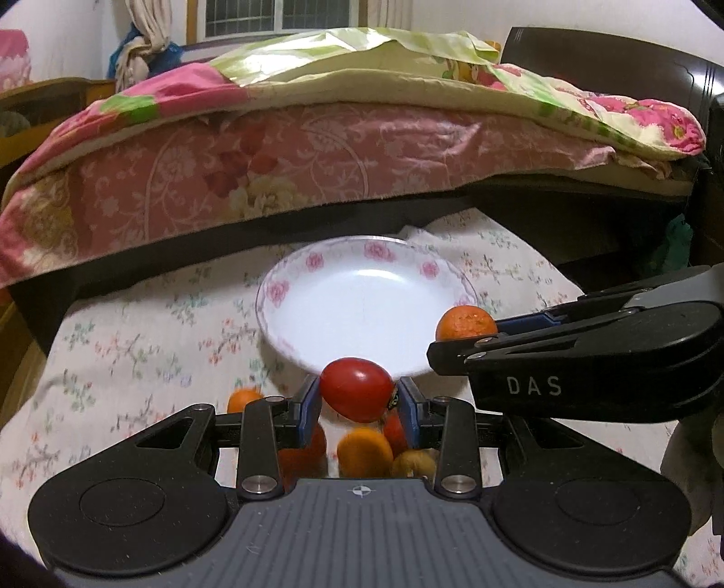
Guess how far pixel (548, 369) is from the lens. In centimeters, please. Somewhere near 8.1 cm.
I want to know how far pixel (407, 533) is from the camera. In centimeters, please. Looks like 4.8 cm.
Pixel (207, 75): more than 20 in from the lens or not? no
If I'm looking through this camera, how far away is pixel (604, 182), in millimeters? Roughly 516 mm from the viewpoint.
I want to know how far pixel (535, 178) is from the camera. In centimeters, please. Looks like 46.0 cm.
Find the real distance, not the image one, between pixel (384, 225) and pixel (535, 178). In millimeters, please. Around 279 mm, point to point.
